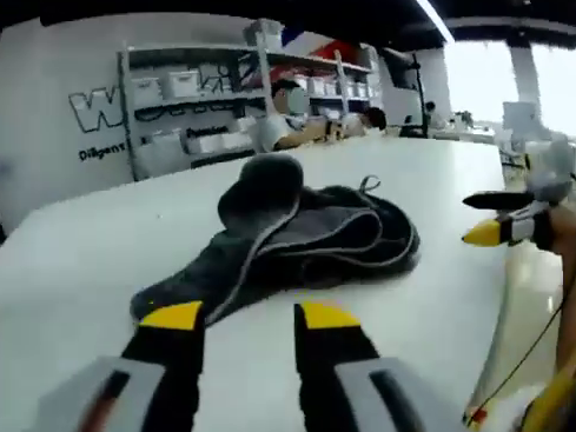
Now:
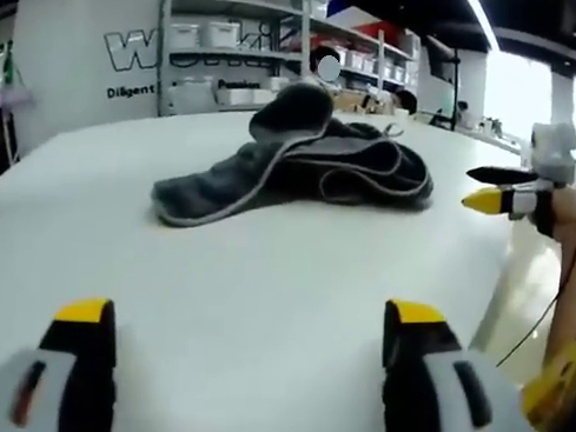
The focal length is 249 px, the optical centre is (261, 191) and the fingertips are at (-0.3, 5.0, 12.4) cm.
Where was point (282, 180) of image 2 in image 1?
[260, 274]
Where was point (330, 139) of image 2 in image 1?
[304, 215]
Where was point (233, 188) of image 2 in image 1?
[211, 296]
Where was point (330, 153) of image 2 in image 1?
[306, 241]
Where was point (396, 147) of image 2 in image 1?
[375, 217]
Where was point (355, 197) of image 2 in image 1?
[337, 277]
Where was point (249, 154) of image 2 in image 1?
[221, 253]
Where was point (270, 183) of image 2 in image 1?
[248, 281]
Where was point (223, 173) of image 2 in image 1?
[200, 279]
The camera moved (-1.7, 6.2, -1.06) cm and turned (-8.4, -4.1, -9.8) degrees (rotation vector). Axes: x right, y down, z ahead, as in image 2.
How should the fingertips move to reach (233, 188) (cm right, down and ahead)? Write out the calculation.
Same point in image 1: (211, 296)
Lens distortion: too large to triangulate
Estimated depth ≈ 25.0 cm
Right of the camera = (x - centre x) × depth / focal length = (233 - 261) × 25.0 / 249 = -2.8 cm
Down from the camera = (y - centre y) × depth / focal length = (188 - 191) × 25.0 / 249 = -0.3 cm
From the fingertips = (right, down, depth) - fingertips = (-2.8, -0.3, 25.0) - (-0.3, 5.0, 12.4) = (-2.5, -5.3, 12.6) cm
If I closed now, would that point be between the fingertips? no
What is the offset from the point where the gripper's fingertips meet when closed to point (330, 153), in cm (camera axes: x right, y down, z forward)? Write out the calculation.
Same point in image 1: (306, 241)
Lens distortion: small
Corrected for the turn = (306, 241) rotated by (8.4, 4.1, 9.8) degrees = (317, 213)
Disparity in y = 213 - 153 = 60 px
Pixels from centre = 213 - 191 = 22 px
Depth = (focal length × move down - pixels from centre × move ahead) / disparity = (249 × 6.2 - 22 × (-1.06)) / 60 = (1543.8 - (-23.32)) / 60 = 1567.12 / 60 = 26.1 cm
Right of the camera ≈ 7.4 cm
Down from the camera ≈ -4.1 cm
From the fingertips = (right, down, depth) - fingertips = (7.4, -4.1, 26.1) - (-0.3, 5.0, 12.4) = (7.7, -9.1, 13.7) cm
If I closed now, would that point be between the fingertips? no
